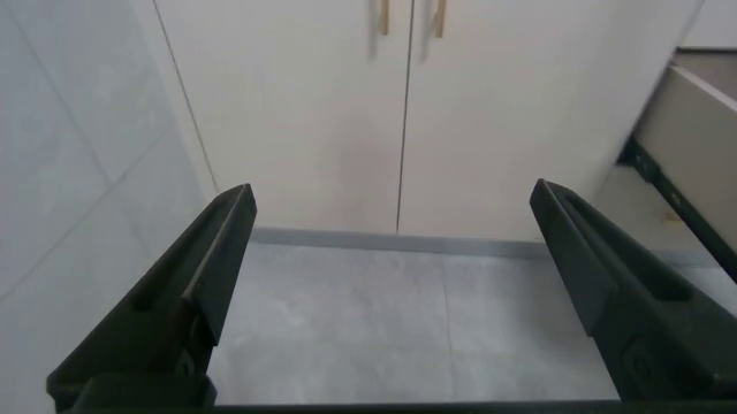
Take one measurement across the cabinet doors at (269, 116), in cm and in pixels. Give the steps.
Actual span ~ 39.1 cm
Edges: (192, 116), (403, 116)
Span in pixels = 403 - 192 = 211 px
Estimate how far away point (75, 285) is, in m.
0.50
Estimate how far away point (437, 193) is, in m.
0.79
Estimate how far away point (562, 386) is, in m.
0.72
